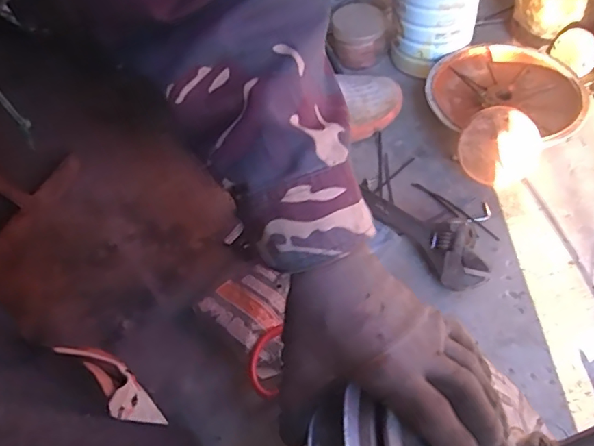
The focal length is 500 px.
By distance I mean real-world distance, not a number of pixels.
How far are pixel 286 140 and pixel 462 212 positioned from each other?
377mm

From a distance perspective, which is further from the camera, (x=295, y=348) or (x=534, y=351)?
(x=534, y=351)

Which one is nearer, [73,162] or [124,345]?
[124,345]

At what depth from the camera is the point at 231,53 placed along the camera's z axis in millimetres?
326

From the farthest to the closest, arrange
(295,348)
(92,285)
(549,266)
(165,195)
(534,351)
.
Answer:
(165,195)
(92,285)
(549,266)
(534,351)
(295,348)

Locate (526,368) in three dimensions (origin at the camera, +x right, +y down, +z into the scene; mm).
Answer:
(244, 155, 501)

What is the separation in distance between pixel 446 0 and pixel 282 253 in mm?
515

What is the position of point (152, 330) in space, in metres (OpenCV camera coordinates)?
(-0.163, 0.124, 0.587)

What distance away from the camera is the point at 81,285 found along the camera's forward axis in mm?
625

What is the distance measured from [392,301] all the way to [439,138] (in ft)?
1.42

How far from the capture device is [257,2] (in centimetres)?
31.8

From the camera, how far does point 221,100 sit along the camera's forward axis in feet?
1.10

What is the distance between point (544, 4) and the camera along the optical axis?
70.4cm

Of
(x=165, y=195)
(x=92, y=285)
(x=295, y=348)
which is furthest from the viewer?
(x=165, y=195)

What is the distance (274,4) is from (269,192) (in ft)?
0.39

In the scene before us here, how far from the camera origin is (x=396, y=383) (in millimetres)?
292

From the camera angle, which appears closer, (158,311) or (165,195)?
(158,311)

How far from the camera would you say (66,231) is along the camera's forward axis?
2.254 feet

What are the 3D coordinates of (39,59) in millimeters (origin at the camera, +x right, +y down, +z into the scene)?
(-416, -266, 865)

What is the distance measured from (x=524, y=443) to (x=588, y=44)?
0.61 meters

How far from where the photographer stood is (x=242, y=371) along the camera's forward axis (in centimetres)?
54.7

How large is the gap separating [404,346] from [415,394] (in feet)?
0.10

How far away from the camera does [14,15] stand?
85.6cm
